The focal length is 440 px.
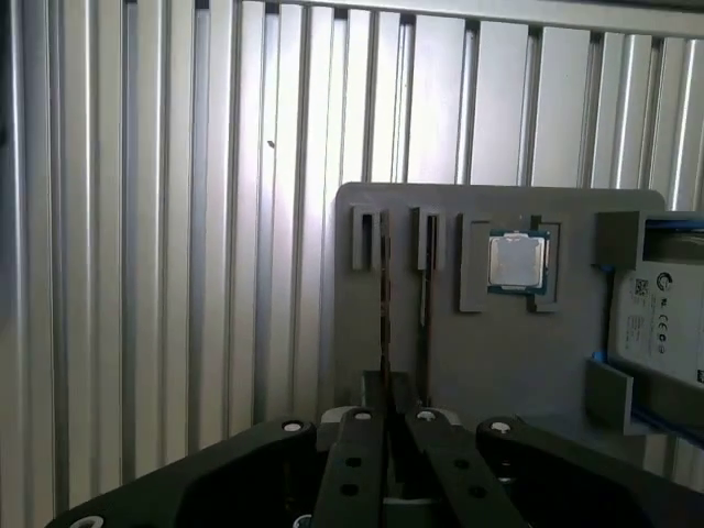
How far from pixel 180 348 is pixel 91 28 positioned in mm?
190

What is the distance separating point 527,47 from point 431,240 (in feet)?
0.429

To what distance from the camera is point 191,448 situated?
267 millimetres

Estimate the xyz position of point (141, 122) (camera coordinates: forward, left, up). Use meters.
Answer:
(0.249, 0.122, 0.085)

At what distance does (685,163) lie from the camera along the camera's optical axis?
0.269 meters

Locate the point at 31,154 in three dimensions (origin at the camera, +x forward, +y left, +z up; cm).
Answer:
(24.6, 18.4, 6.6)

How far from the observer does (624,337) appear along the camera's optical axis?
249 mm

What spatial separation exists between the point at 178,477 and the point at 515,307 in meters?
0.221

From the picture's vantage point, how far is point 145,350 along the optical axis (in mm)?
261

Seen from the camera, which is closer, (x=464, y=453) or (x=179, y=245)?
(x=464, y=453)

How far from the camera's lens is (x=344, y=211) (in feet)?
0.823

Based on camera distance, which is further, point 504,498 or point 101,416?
point 101,416

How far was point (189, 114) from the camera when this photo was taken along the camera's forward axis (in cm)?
25.0

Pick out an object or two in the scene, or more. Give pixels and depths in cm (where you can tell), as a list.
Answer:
- ram (385, 289)
- square silver chip (517, 261): 25.0 cm
- hard drive (664, 319): 22.0 cm
- grey fixture tray (517, 363): 26.6 cm

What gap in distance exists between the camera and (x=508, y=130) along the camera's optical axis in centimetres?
26.0

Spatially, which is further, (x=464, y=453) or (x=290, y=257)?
(x=290, y=257)

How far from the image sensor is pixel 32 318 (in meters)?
0.255

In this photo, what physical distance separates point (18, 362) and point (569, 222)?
0.340 metres
